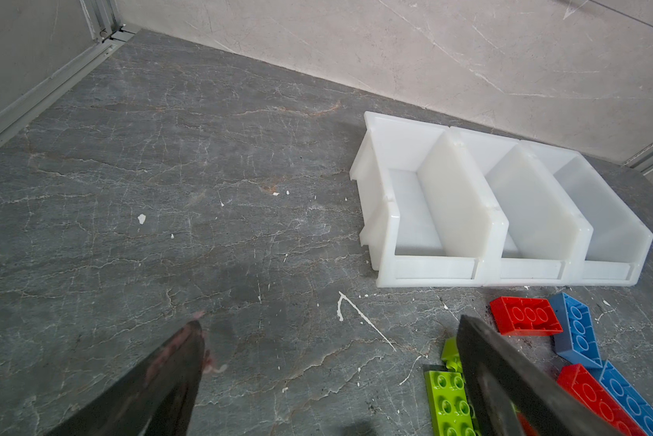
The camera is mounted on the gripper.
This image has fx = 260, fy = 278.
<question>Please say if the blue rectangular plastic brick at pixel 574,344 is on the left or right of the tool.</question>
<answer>Right, judging by the image.</answer>
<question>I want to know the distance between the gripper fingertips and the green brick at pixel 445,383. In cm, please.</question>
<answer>About 18.9 centimetres straight-line.</answer>
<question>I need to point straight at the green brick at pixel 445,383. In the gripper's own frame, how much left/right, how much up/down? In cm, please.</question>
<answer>Shift 9.5 centimetres right and 14.8 centimetres down.</answer>
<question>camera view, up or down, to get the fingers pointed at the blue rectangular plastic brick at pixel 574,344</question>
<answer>Down, in its own frame.</answer>
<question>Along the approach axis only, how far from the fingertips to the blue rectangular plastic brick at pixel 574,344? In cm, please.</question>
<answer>Still 11.4 centimetres.</answer>
